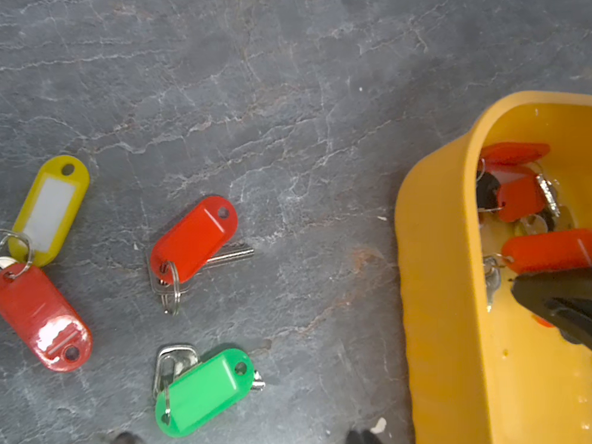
Prompt: How far away does the red tag @ 33,306 sit from the point where this was shot? (Unit: inches) A rough figure will do.
Response: Around 7 inches

Prompt: How far away does the green-tagged key @ 196,388 sit from the point where this was shot? (Unit: inches) A rough figure will do.
Response: Around 7 inches

Prompt: How far away does the red-tagged key @ 201,234 sit from the point where this was shot? (Unit: inches) A rough figure will do.
Response: Around 8 inches

